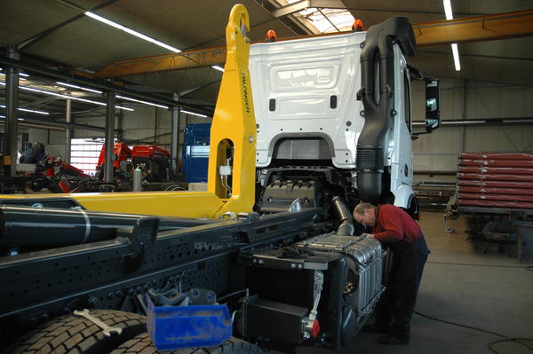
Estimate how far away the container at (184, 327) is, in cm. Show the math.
Edge pixels: (146, 323), (232, 327)
Real size ≈ 27.8 cm
Apparent size = √((232 - 146)² + (327 - 323)²) = 86 px
Focal length ≈ 400 px
Distance from the camera = focal length × real size / apparent size = 400 × 27.8 / 86 = 129.3 cm
